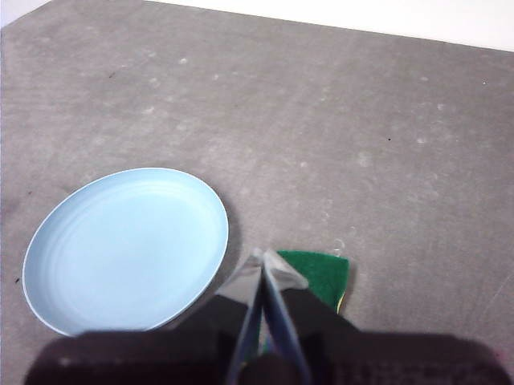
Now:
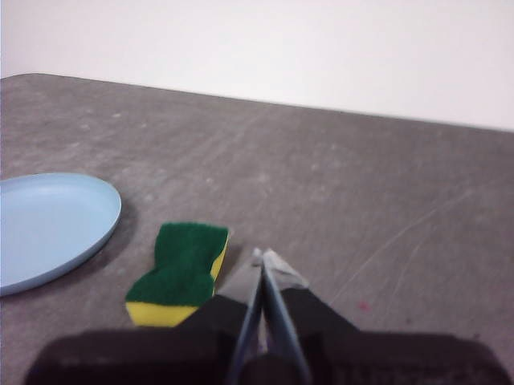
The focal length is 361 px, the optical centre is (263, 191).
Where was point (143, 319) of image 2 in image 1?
hidden
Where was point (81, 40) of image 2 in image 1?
out of view
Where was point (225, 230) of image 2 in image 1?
[345, 260]
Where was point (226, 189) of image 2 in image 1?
[325, 179]
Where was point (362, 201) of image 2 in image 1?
[484, 198]
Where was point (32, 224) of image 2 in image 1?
[139, 234]
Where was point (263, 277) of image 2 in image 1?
on the gripper
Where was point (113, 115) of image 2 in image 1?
[179, 61]
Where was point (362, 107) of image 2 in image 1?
[471, 38]
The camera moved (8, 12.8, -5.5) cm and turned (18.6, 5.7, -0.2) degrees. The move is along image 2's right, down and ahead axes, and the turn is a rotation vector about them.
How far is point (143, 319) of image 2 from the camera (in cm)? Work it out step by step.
Match in image 1: hidden, so can't triangulate
Estimated depth ~ 28.7 cm
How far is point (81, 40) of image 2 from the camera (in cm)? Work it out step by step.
Match in image 1: out of view, so can't triangulate
Estimated depth ~ 85.8 cm
